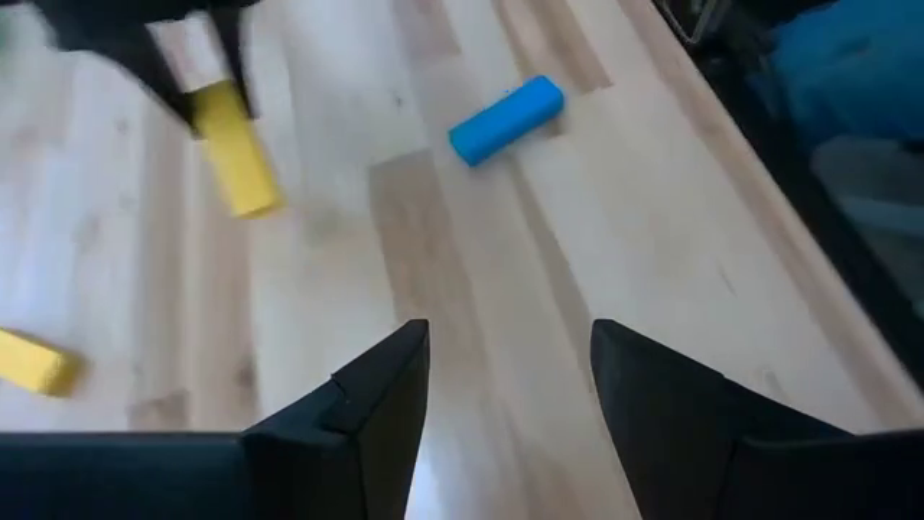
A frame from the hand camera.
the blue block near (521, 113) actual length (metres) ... 0.08
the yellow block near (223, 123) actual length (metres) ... 0.08
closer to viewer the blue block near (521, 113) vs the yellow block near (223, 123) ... yellow block
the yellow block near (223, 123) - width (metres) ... 0.03
